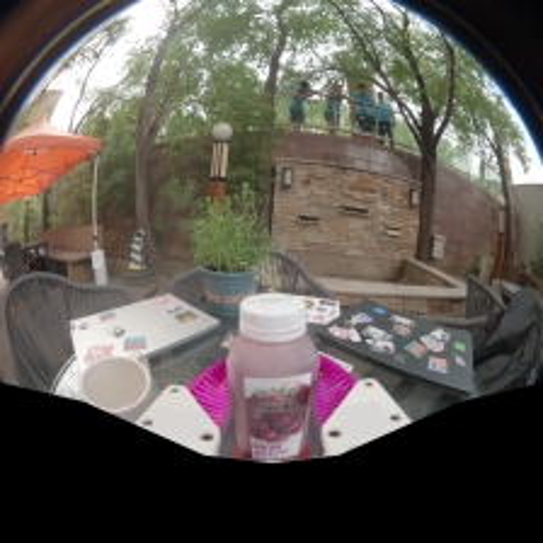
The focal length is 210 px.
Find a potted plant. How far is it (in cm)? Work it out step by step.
Pixel: (231, 241)
Endpoints: (198, 262), (269, 240)
Size in the image = sqrt((269 - 198)^2 + (262 - 240)^2) = 74 px
Real size ≈ 17.9 cm
Depth = focal length * real size / size in the image = 210 * 17.9 / 74 = 50.8 cm
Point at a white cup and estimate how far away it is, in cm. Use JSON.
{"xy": [122, 386], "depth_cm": 16.7}
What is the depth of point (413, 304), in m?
1.561
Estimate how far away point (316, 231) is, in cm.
309.2
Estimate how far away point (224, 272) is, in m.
0.463
